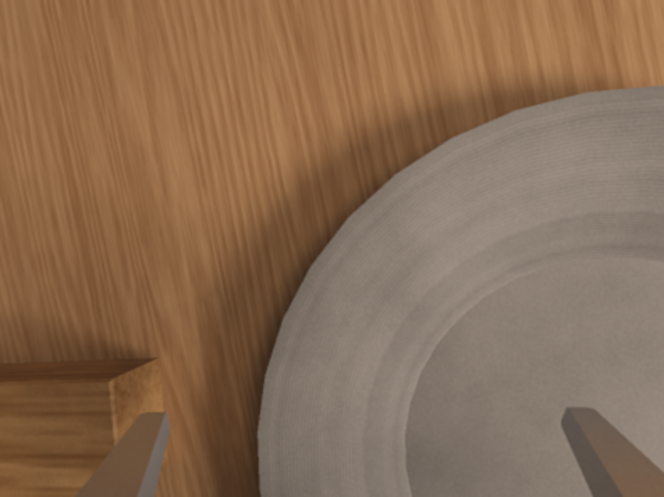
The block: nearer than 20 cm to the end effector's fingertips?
Yep
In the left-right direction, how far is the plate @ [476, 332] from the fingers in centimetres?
Right: 4.2 cm
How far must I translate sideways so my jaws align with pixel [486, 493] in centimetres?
Right: 4.6 cm
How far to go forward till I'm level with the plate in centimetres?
5.5 cm
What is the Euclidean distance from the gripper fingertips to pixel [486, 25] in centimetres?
13.0 cm
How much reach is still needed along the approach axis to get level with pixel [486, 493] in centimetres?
2.7 cm
